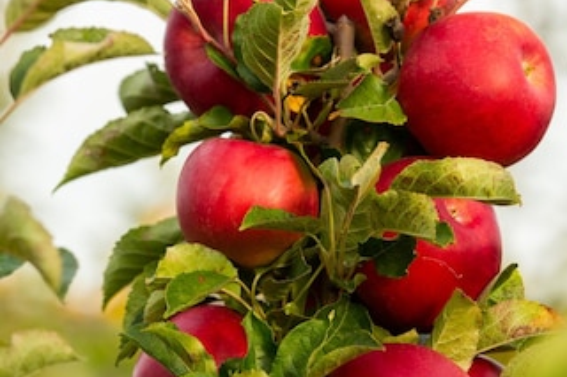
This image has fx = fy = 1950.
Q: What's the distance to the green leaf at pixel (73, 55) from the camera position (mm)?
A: 843 millimeters
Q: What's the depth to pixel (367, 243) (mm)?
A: 856 millimeters
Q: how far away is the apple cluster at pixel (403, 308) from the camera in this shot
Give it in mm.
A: 878 millimeters
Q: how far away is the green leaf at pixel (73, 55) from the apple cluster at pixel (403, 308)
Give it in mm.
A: 183 millimeters
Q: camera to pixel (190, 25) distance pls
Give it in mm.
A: 904 millimeters
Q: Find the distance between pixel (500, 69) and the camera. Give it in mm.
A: 885 millimeters
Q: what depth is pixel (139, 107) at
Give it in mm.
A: 970 millimeters
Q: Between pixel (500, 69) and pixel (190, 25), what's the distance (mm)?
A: 145 millimeters
